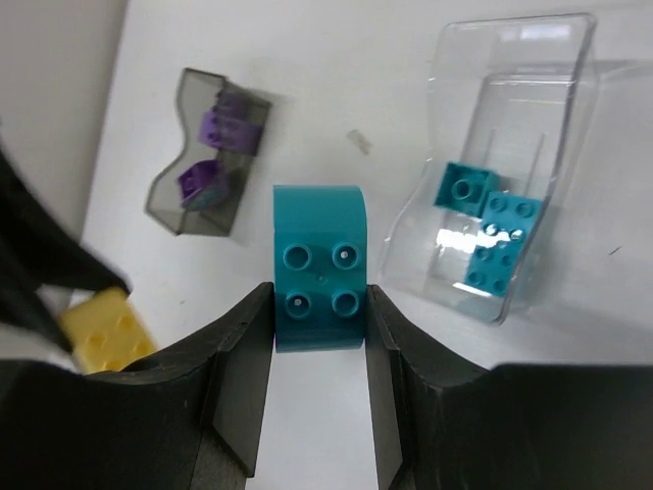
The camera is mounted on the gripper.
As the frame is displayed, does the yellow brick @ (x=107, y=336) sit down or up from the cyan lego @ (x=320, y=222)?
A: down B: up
A: down
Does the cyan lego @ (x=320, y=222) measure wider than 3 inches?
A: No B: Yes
A: No
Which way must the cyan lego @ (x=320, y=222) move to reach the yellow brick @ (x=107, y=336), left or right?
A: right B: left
B: left
